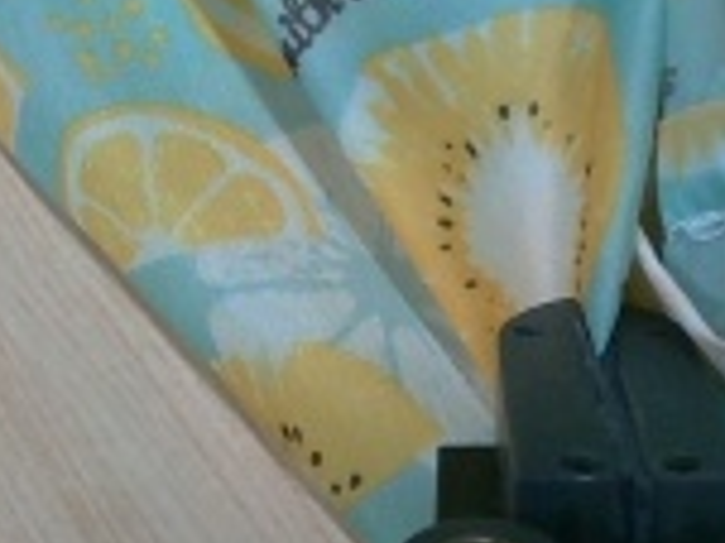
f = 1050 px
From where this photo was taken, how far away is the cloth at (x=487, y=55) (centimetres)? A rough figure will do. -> 11
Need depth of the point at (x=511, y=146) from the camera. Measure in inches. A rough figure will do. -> 4
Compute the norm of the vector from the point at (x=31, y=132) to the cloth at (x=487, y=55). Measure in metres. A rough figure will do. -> 0.05
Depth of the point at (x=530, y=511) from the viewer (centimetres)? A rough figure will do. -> 8
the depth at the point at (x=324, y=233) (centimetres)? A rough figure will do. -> 11
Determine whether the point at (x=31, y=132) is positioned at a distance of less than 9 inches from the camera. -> yes
